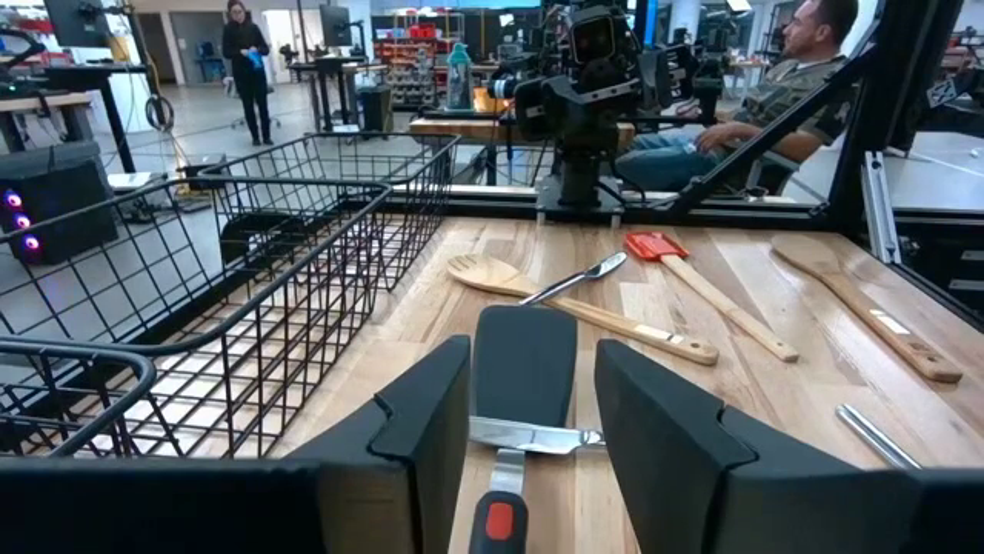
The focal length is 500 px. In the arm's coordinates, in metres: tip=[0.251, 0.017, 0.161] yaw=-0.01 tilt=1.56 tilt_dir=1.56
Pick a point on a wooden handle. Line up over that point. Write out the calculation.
Wooden handle: at (766, 343)
Where the gripper would land: below the picture
Error right in the picture ≈ 0.196 m
Error up in the picture ≈ 0.243 m
Picture right, in the arm's axes = (cos(yaw), sin(yaw)) = (cos(-0.01), sin(-0.01)) = (1.000, -0.010)
Picture up, in the arm's axes = (-sin(yaw), cos(yaw)) = (0.010, 1.000)
Move = error right × picture right + error up × picture up = 0.196 × (1.000, -0.010) + 0.243 × (0.010, 1.000) = (0.198, 0.241) m
Goal = tip + move = (0.251, 0.017) + (0.198, 0.241) = (0.449, 0.258) m
Length of the move = √(0.198² + 0.241²) = 0.312 m
Lined up before the move (within 0.02 m)? 0.312 ≥ 0.02, so no
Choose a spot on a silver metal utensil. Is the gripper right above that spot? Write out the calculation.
Silver metal utensil: at (883, 445)
Where the gripper would land: below the picture
Error right in the picture ≈ 0.215 m
Error up in the picture ≈ 0.140 m
Picture right, in the arm's axes = (cos(yaw), sin(yaw)) = (cos(-0.01), sin(-0.01)) = (1.000, -0.010)
Picture up, in the arm's axes = (-sin(yaw), cos(yaw)) = (0.010, 1.000)
Move = error right × picture right + error up × picture up = 0.215 × (1.000, -0.010) + 0.140 × (0.010, 1.000) = (0.216, 0.138) m
Goal = tip + move = (0.251, 0.017) + (0.216, 0.138) = (0.467, 0.155) m
Length of the move = √(0.216² + 0.138²) = 0.256 m
Lined up (within 0.02 m)? 0.256 ≥ 0.02, so no
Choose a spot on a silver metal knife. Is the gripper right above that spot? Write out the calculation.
Silver metal knife: at (592, 274)
Where the gripper would land: below the picture
Error right in the picture ≈ 0.082 m
Error up in the picture ≈ 0.365 m
Picture right, in the arm's axes = (cos(yaw), sin(yaw)) = (cos(-0.01), sin(-0.01)) = (1.000, -0.010)
Picture up, in the arm's axes = (-sin(yaw), cos(yaw)) = (0.010, 1.000)
Move = error right × picture right + error up × picture up = 0.082 × (1.000, -0.010) + 0.365 × (0.010, 1.000) = (0.086, 0.364) m
Goal = tip + move = (0.251, 0.017) + (0.086, 0.364) = (0.337, 0.381) m
Length of the move = √(0.086² + 0.364²) = 0.374 m
Lined up (within 0.02 m)? 0.374 ≥ 0.02, so no
